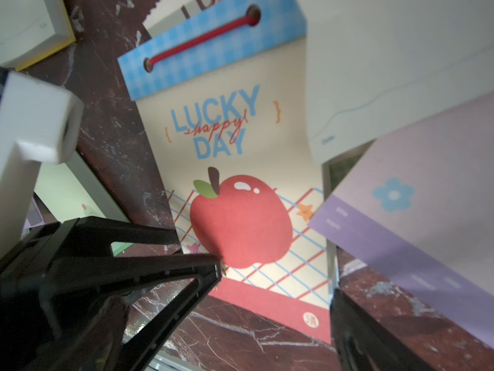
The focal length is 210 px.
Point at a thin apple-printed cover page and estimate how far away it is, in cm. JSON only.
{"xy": [225, 122], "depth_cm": 9.7}
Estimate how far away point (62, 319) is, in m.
0.079
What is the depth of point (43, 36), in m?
0.130
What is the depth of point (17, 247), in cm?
11.2
